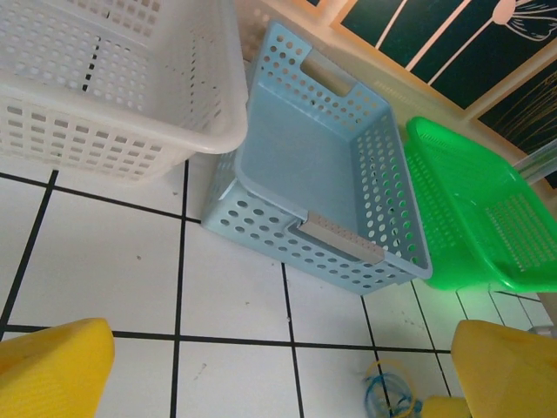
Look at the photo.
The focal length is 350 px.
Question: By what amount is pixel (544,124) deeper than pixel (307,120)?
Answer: Around 18.0 centimetres

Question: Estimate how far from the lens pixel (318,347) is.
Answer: Around 30.0 centimetres

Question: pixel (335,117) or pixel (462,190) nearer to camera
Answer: Pixel (335,117)

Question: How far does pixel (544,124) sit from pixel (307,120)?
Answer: Around 52.1 centimetres

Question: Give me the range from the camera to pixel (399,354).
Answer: Around 35.2 centimetres

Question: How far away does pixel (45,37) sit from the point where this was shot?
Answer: Around 30.8 centimetres

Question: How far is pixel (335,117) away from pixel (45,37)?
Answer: Around 35.7 centimetres

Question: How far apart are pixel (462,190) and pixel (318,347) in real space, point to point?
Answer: Around 51.5 centimetres

